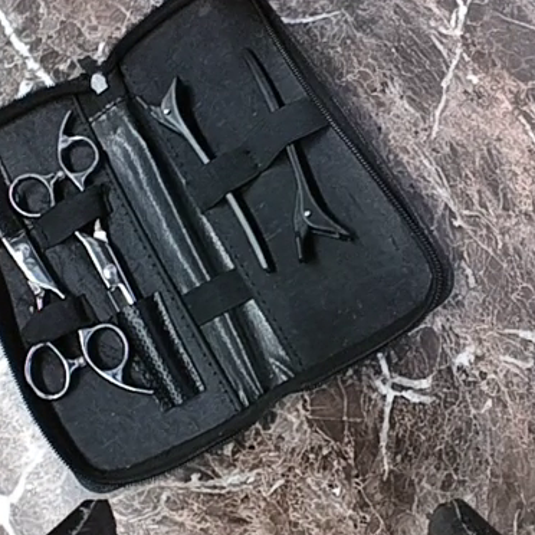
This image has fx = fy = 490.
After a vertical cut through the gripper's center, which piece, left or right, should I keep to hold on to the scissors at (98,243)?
left

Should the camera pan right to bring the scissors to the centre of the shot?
no

